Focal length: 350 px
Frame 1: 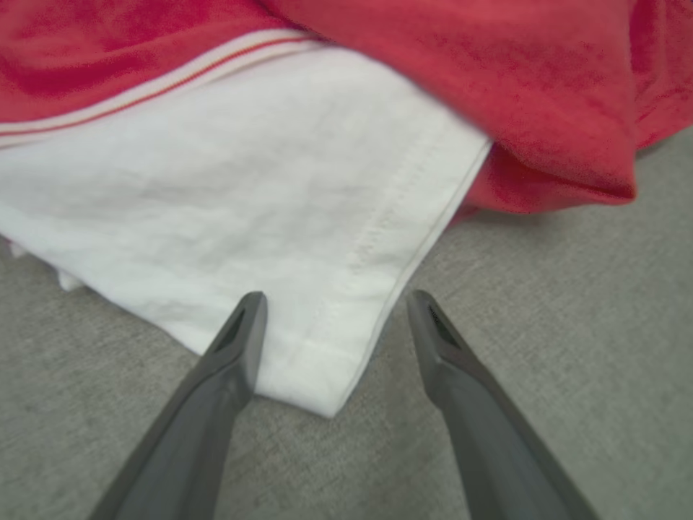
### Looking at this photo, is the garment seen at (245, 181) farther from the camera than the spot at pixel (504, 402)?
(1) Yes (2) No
1

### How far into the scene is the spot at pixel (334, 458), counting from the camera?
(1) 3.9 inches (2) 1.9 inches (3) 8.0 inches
1

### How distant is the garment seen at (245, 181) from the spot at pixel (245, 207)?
0.3 inches.

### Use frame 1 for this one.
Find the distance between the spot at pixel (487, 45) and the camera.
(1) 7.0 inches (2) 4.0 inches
2

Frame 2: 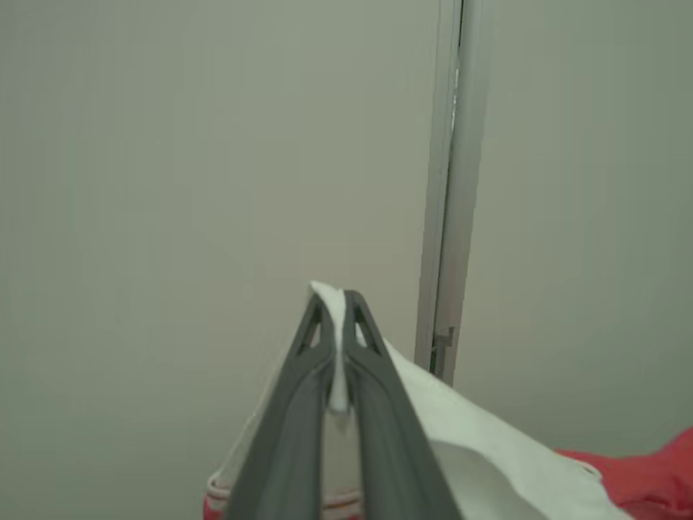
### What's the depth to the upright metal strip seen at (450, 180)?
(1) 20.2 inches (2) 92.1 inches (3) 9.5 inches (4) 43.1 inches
1

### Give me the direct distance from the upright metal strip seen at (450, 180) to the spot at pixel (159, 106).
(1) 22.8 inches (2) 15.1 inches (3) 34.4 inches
2

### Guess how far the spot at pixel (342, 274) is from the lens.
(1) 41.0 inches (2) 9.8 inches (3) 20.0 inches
3

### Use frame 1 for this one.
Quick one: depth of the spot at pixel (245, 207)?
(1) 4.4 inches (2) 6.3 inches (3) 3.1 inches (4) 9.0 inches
1

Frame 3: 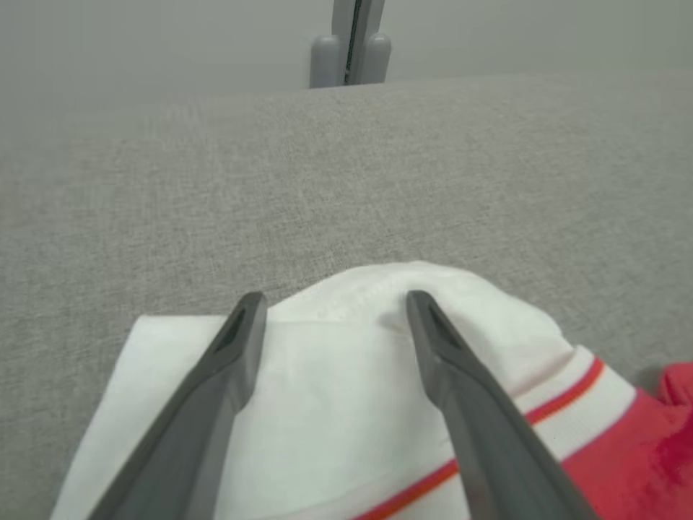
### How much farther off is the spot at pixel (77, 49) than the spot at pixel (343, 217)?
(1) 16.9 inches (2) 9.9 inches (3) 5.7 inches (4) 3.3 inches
2

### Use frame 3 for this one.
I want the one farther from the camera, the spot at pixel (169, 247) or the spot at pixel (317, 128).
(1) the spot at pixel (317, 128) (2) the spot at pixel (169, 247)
1

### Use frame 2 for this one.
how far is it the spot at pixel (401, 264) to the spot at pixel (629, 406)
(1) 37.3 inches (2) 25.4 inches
2

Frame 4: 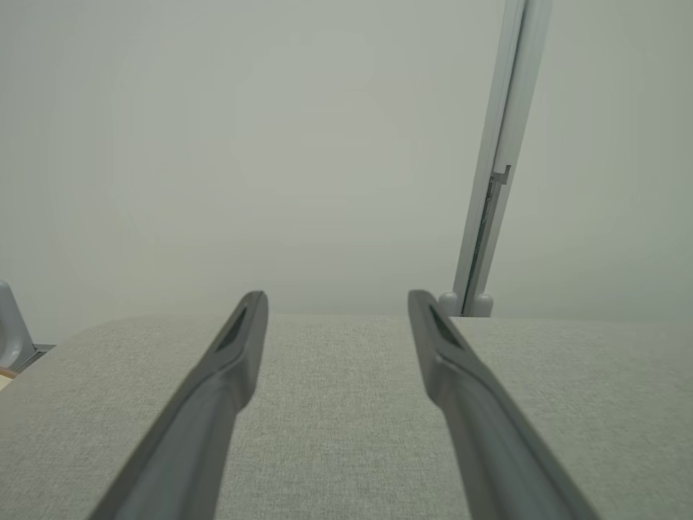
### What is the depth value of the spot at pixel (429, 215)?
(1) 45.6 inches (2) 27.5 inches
2

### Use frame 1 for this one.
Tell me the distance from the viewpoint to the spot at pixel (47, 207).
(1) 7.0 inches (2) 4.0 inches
2

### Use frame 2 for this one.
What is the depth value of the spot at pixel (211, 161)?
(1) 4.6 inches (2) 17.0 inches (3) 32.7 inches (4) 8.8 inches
2

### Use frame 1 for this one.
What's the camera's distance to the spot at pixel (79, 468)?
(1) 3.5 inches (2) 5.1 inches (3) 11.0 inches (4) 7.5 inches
1

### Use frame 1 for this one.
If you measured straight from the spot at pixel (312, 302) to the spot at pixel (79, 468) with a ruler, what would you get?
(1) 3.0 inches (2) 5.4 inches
1

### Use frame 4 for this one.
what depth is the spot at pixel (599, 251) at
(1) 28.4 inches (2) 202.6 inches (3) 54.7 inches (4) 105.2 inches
1

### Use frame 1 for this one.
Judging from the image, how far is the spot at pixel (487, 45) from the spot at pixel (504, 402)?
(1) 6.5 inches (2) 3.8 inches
2

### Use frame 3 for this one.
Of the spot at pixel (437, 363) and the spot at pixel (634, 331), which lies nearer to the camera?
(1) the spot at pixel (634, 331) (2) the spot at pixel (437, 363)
2

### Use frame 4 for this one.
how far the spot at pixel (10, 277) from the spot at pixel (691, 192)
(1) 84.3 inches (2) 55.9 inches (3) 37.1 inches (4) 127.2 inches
2

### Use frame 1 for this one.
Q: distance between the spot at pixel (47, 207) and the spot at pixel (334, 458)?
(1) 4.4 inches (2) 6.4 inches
1

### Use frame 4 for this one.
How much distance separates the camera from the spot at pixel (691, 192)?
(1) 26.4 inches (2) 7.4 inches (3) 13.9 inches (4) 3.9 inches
1

